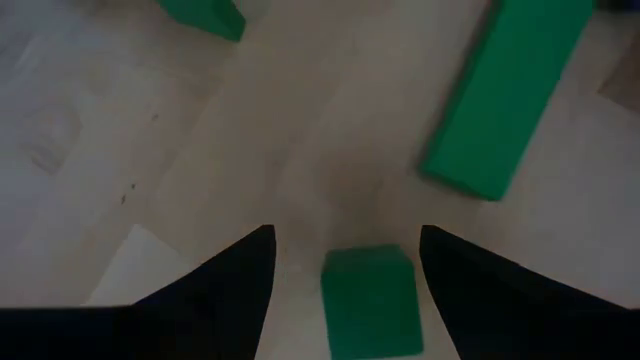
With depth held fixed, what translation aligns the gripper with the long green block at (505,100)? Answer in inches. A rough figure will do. Right: 2 in / up: 2 in
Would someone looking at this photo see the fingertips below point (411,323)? No
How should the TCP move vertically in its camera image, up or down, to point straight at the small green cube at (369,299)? Down
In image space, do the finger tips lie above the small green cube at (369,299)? Yes
